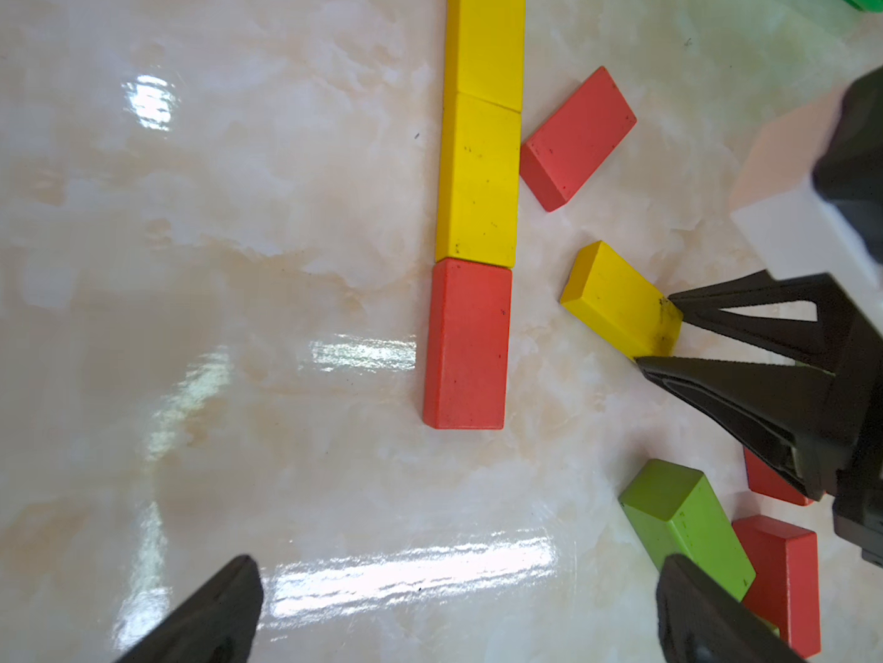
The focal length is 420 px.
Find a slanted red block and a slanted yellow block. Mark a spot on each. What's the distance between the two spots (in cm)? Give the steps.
Slanted red block: at (781, 598), depth ~ 20.9 cm
Slanted yellow block: at (610, 298), depth ~ 18.6 cm
Offset in the image plane ~ 16.7 cm
Depth offset = 20.9 - 18.6 = 2.3 cm
Distance = sqrt(offset in the image plane**2 + depth offset**2) = sqrt(16.7**2 + 2.3**2) = 16.9 cm
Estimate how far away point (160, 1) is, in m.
0.13
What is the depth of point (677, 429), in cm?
22.0
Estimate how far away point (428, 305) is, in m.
0.17
